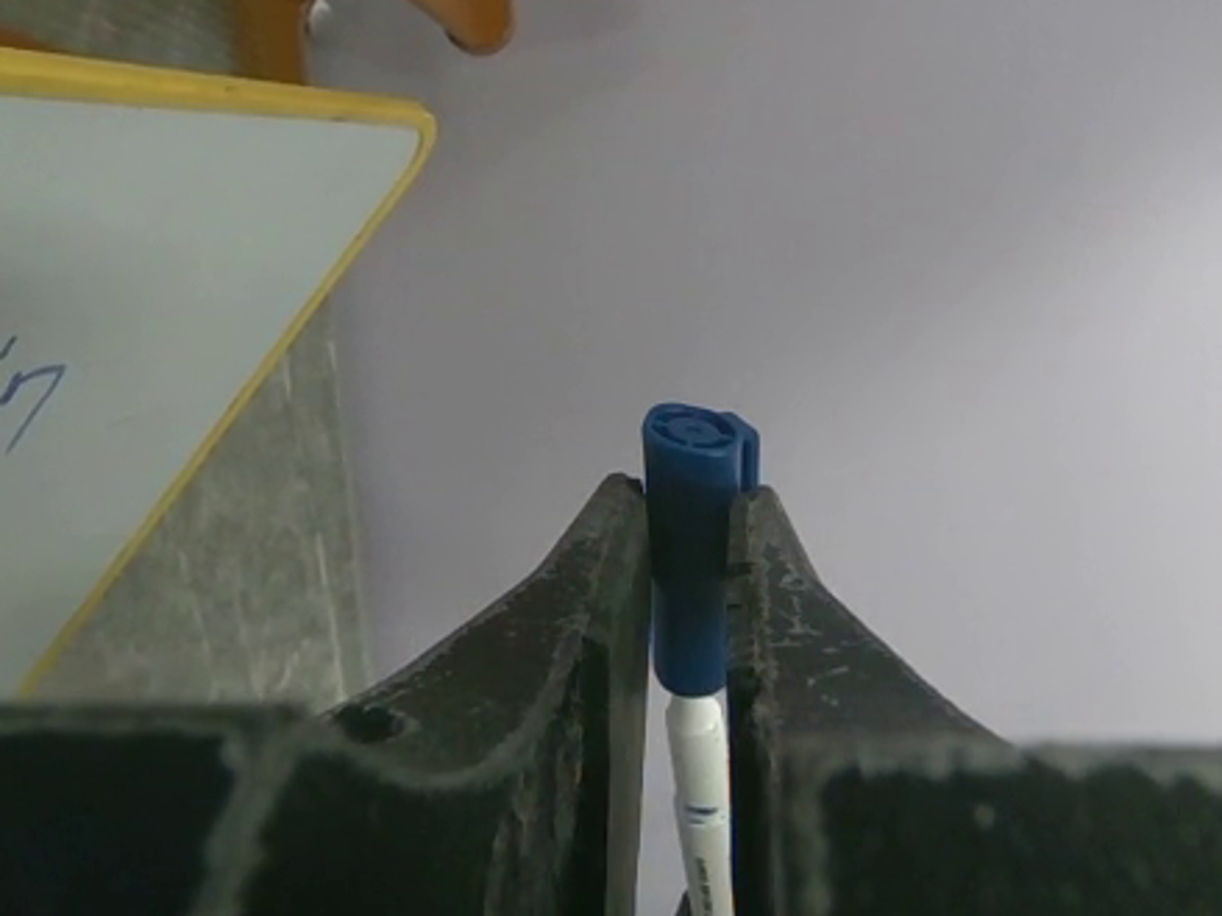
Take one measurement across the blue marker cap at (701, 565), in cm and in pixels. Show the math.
Actual span ≈ 3.4 cm
Opposite edges: (701, 410), (701, 694)
Span in the image = 694 − 410 = 284 px
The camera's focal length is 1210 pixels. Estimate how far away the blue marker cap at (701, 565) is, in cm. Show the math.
Distance from the camera = focal length × actual span ÷ span in the image = 1210 × 3.4 ÷ 284 = 14.5 cm
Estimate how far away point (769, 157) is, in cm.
80.6
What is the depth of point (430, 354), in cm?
82.4
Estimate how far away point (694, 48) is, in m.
0.83
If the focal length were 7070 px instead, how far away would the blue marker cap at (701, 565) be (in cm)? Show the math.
Distance from the camera = focal length × actual span ÷ span in the image = 7070 × 3.4 ÷ 284 = 84.6 cm
